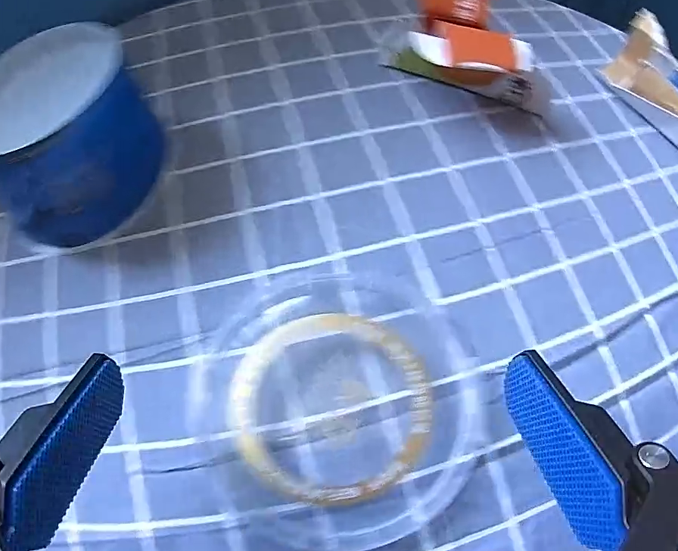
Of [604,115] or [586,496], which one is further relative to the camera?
[604,115]

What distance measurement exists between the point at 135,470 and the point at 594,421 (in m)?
0.12

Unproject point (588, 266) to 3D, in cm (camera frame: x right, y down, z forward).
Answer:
(9.2, -0.2, 15.6)

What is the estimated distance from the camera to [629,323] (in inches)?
5.73

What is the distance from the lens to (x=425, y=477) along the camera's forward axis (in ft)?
0.41

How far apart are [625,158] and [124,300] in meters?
0.21

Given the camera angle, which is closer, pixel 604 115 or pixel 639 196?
pixel 639 196

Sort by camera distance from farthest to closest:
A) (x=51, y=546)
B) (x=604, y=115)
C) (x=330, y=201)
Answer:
1. (x=604, y=115)
2. (x=330, y=201)
3. (x=51, y=546)

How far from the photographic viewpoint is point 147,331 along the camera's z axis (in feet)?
0.47

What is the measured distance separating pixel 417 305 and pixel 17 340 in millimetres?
142

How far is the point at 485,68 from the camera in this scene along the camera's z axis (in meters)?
0.16

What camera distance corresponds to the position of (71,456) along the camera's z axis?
78 millimetres

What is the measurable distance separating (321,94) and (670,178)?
167mm

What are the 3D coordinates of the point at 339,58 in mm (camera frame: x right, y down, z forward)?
(1, -100, 201)

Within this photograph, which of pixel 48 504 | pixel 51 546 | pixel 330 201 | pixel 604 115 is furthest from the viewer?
pixel 604 115

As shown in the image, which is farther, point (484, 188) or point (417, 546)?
point (484, 188)

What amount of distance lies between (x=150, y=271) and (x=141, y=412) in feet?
0.16

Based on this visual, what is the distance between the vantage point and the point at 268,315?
0.483ft

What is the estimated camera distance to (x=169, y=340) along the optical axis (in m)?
0.14

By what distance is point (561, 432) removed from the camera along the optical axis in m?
0.08

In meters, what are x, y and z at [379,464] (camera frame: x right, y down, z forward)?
(0.012, 0.055, 0.127)

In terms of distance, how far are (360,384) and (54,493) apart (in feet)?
0.30

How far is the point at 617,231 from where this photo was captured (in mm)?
162
